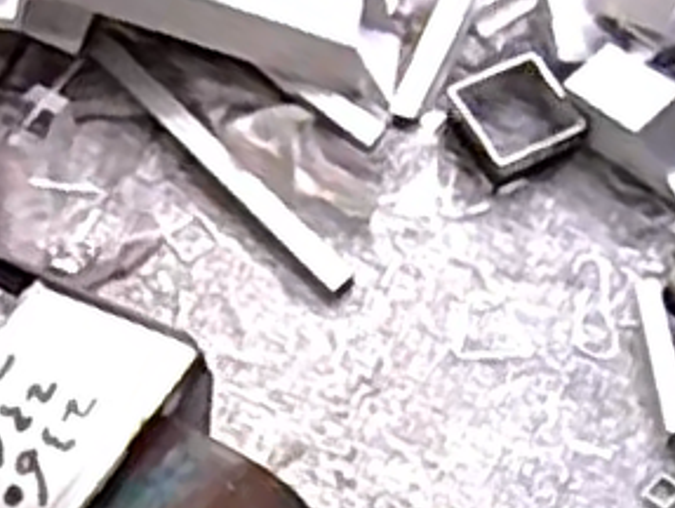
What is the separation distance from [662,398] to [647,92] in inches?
12.11

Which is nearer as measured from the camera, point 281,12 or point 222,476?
point 222,476

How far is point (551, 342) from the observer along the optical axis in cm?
130.5

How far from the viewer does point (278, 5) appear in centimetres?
137.8

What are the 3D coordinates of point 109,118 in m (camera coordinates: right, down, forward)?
(-0.222, -0.132, 1.414)

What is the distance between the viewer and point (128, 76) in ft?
4.70

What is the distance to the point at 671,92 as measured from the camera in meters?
1.37

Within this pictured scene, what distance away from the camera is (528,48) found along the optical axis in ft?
4.70

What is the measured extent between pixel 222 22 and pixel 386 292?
0.976ft

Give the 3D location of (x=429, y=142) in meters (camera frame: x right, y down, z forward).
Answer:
(0.090, -0.110, 1.404)

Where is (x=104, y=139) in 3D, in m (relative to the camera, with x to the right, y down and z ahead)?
(-0.224, -0.110, 1.399)

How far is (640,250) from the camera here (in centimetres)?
133.9

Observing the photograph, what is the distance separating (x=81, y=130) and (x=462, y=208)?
378 millimetres

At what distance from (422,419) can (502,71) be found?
36.9 centimetres

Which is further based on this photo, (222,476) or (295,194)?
(295,194)

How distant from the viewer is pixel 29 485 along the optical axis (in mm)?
340

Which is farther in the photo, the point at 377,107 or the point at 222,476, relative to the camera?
the point at 377,107

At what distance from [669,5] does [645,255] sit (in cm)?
25.2

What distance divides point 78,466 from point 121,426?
1.4 cm

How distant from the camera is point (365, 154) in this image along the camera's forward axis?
1.39m

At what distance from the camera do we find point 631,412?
1.26m
